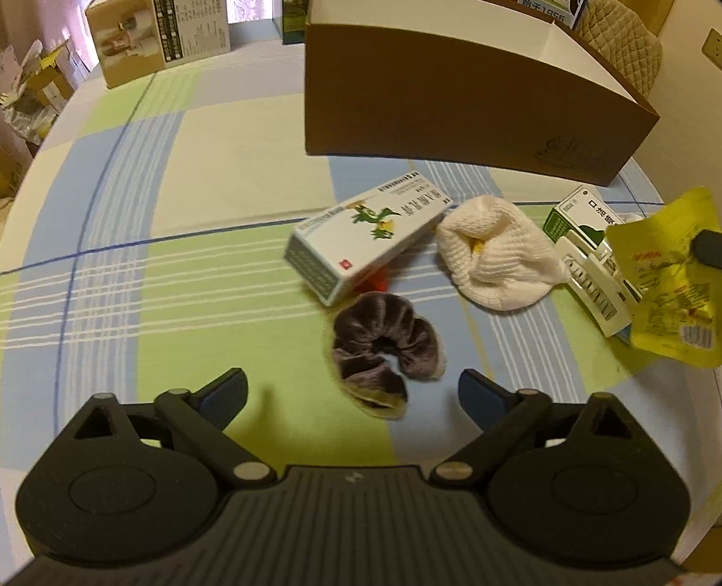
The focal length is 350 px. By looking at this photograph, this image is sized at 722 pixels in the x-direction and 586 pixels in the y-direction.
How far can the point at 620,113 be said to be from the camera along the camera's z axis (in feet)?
0.719

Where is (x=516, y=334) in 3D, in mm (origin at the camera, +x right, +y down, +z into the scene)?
(107, 29, 220)

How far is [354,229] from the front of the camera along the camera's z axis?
0.589ft

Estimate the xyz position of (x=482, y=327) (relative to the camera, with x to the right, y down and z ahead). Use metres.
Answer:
(0.081, 0.023, 0.220)

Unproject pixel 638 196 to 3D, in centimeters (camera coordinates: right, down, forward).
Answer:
(35.4, -12.1, 32.2)

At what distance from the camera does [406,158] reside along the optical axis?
0.286 m

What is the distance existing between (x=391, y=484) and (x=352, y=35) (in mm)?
235

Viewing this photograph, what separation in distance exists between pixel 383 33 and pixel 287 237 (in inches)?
6.17

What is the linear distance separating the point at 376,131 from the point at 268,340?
7.13 inches

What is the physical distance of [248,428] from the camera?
176 millimetres

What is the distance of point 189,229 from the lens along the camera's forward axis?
0.231 metres

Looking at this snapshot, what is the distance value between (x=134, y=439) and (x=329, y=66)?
0.771 ft

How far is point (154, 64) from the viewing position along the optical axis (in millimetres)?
319

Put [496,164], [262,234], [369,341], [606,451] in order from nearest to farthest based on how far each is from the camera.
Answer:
[606,451], [369,341], [262,234], [496,164]

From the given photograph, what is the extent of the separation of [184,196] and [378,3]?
343mm

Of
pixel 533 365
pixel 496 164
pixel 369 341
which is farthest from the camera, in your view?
pixel 496 164

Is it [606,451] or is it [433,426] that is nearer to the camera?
[606,451]

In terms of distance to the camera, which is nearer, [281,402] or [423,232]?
[281,402]

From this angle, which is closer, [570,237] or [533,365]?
[533,365]

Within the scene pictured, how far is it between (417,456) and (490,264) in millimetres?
120

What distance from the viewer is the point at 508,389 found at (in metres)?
0.201

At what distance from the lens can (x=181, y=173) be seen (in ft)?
0.835

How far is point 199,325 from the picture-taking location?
200 millimetres
